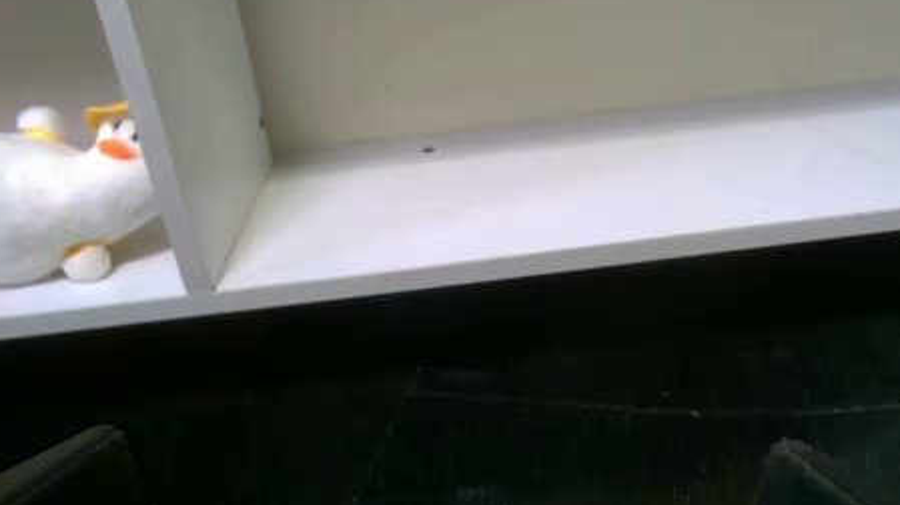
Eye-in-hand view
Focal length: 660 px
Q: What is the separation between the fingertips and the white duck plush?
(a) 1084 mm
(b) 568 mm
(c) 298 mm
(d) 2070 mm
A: c
